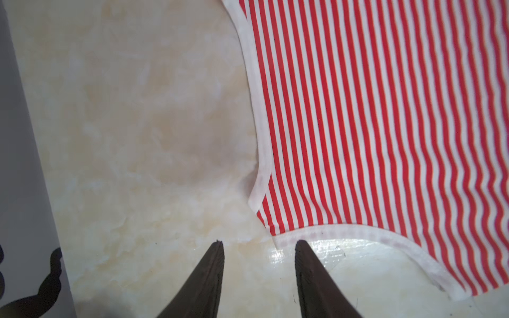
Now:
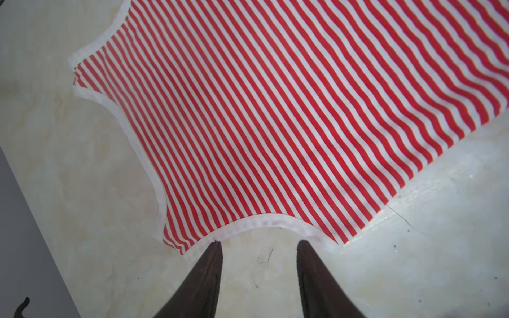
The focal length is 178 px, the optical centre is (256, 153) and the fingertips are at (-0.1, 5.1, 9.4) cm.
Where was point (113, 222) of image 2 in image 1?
[144, 171]
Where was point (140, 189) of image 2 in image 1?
[194, 147]
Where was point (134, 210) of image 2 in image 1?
[178, 168]
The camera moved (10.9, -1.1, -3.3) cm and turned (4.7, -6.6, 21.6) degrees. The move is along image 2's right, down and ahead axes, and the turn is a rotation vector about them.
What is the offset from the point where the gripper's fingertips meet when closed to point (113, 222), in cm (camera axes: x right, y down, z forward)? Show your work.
Same point in image 1: (144, 171)
Lens distortion: small
Without the rotation = (144, 171) rotated by (-4.7, 6.6, -21.6) degrees = (185, 219)
Disparity in x = 185 - 113 = 72 px
Pixels from centre = 185 - 256 = -71 px
Depth = (focal length * move right - pixels from centre * move ahead) / disparity = (178 * 10.9 - (-71) * (-3.3)) / 72 = (1940.2 - 234.3) / 72 = 1705.9 / 72 = 23.7 cm
Right of the camera ≈ -19.0 cm
Down from the camera ≈ 8.6 cm
Offset = (right, down, depth) - fingertips = (-19.0, 8.6, 23.7) - (-0.1, 5.1, 9.4) = (-18.9, 3.5, 14.3) cm
Between the fingers? no
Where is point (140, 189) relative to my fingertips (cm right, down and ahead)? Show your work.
Same point in image 1: (194, 147)
Lens distortion: small
Without the rotation = (194, 147) rotated by (-4.7, 6.6, -21.6) degrees = (220, 180)
Disparity in x = 220 - 140 = 80 px
Pixels from centre = 220 - 256 = -36 px
Depth = (focal length * move right - pixels from centre * move ahead) / disparity = (178 * 10.9 - (-36) * (-3.3)) / 80 = (1940.2 - 118.8) / 80 = 1821.4 / 80 = 22.8 cm
Right of the camera ≈ -14.9 cm
Down from the camera ≈ 4.3 cm
Offset = (right, down, depth) - fingertips = (-14.9, 4.3, 22.8) - (-0.1, 5.1, 9.4) = (-14.8, -0.8, 13.4) cm
Between the fingers? no
